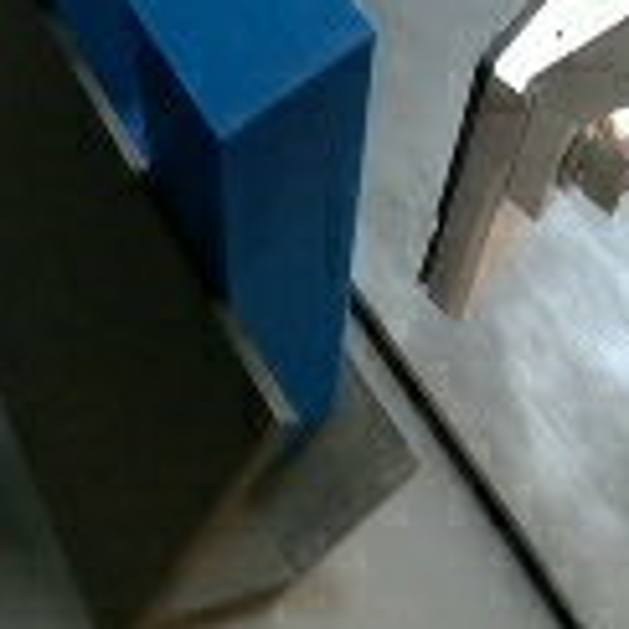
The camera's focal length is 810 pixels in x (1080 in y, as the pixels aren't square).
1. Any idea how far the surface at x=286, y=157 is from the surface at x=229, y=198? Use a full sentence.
A straight line from the surface at x=286, y=157 to the surface at x=229, y=198 would be 0.4 inches long.
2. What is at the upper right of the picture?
It is a pale, angular piece with a dark edge, and it looks like part of a gripper or fixture.
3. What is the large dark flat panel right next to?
The blue block
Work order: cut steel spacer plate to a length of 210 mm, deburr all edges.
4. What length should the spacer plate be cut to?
210 mm
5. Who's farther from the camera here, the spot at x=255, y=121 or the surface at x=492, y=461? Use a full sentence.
Comparing the surface at x=492, y=461 and the spot at x=255, y=121, the more distant object is the surface at x=492, y=461.
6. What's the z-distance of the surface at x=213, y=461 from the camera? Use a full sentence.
The distance from the camera to the surface at x=213, y=461 is 5.4 inches.
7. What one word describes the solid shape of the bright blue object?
Block
